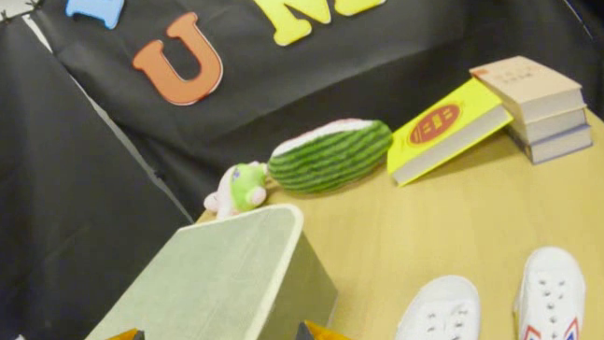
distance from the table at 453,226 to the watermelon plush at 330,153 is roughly 298 millimetres
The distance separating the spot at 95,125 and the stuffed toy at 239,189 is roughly 752 millimetres.
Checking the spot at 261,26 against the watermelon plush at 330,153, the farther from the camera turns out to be the spot at 261,26.
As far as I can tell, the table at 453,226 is 424 millimetres from the camera.
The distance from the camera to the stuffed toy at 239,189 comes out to 727 millimetres.
